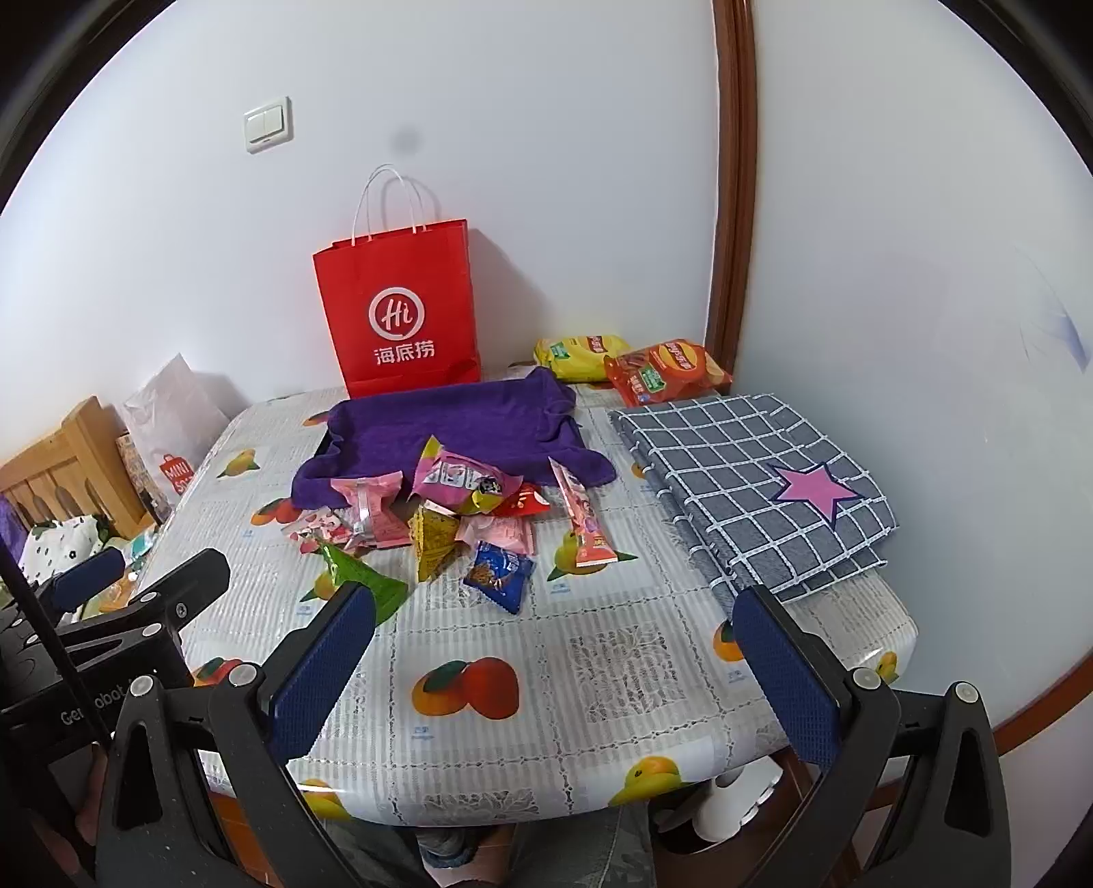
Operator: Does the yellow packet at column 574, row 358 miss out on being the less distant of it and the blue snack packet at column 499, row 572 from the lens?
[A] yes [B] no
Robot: A
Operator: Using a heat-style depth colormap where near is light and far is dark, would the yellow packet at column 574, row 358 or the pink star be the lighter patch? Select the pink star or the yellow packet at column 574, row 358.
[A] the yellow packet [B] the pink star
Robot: B
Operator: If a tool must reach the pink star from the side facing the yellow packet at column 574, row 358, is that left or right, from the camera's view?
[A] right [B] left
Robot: B
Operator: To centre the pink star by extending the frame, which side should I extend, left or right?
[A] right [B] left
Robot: A
